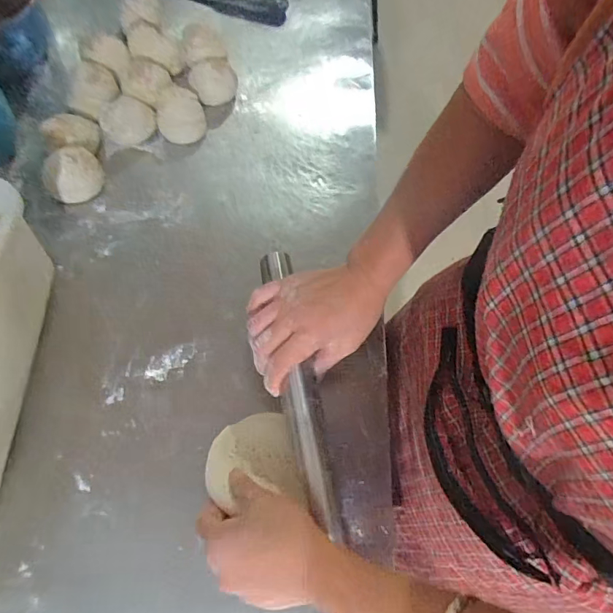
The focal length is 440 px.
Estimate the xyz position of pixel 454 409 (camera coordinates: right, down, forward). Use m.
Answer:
(0.119, 0.083, 0.351)

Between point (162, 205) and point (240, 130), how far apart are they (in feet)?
0.47

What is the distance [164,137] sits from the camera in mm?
554

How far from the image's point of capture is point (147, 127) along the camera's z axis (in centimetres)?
55.0

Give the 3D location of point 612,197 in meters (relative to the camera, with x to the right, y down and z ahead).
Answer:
(0.101, -0.036, 0.144)

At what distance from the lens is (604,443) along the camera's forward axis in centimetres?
15.0

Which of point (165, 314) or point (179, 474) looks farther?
point (165, 314)

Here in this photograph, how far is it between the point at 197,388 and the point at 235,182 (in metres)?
0.26

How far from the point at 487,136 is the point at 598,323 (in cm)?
23.7

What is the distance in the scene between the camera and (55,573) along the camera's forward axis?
1.183 ft

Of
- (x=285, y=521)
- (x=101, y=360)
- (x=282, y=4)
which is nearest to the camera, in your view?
(x=285, y=521)

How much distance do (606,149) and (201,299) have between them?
0.40 meters

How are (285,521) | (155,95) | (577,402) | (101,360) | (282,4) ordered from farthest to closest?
(282,4), (155,95), (101,360), (285,521), (577,402)

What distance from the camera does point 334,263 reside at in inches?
19.88

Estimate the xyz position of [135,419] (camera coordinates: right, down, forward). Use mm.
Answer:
(-164, 108, 417)

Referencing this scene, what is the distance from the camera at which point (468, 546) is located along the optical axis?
369 millimetres

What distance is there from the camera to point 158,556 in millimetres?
377

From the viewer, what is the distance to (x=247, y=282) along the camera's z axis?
48.8cm

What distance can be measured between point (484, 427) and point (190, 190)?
16.09 inches

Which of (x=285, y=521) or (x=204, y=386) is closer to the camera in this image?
(x=285, y=521)

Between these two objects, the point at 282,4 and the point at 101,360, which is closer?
the point at 101,360

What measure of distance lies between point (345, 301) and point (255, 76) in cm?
40.9

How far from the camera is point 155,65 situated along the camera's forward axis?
1.872ft
